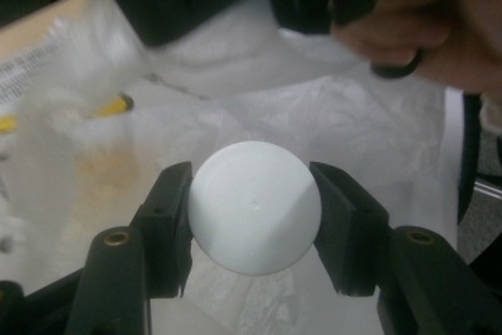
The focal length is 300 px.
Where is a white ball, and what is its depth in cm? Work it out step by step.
Pixel: (255, 205)
Edges: (254, 141), (254, 274)
Size in the image = 274 − 141 = 133 px
True size ≈ 3.4 cm
Distance = focal length × true size / size in the image = 300 × 3.4 / 133 = 7.7 cm
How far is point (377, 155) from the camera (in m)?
0.297
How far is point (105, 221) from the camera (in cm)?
23.9
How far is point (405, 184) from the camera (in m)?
0.278
